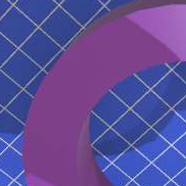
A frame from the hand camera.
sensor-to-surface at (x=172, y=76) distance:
16.4 cm.
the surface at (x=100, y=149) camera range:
18.0 cm.
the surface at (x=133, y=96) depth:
16.9 cm.
